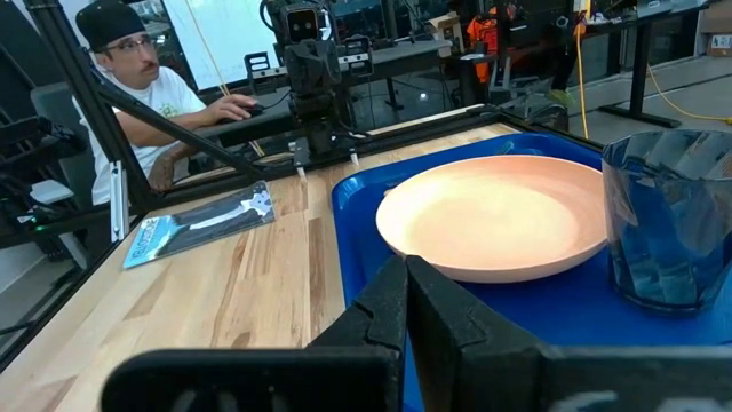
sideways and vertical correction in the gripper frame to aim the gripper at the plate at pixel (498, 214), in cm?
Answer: right by 13.2, down by 10.3
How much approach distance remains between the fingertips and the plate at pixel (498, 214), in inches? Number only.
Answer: 11.9
